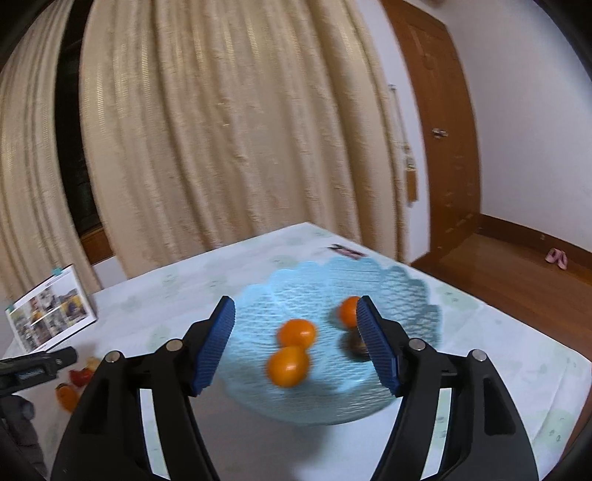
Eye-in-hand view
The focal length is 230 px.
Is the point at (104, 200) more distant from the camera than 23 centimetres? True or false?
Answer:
true
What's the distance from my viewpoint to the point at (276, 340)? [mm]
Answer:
243 millimetres
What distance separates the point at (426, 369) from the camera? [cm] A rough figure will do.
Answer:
6 centimetres
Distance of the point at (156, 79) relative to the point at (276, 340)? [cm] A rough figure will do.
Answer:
86 centimetres
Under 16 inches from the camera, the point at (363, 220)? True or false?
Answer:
false
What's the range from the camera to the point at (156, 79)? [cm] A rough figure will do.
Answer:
52 centimetres
